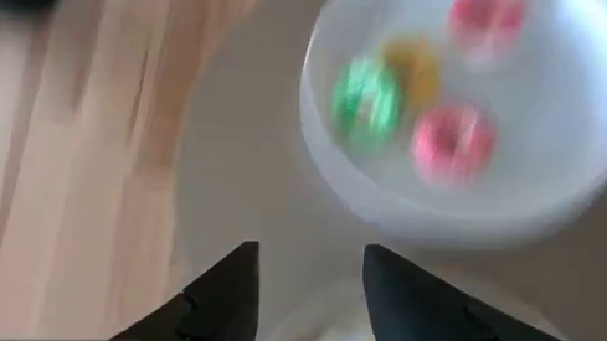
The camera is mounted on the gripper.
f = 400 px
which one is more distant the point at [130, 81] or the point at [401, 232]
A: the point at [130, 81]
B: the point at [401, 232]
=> A: the point at [130, 81]
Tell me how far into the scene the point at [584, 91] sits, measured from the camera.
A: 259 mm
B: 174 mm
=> A: 259 mm
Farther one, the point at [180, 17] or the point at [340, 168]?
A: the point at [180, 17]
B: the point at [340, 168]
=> A: the point at [180, 17]
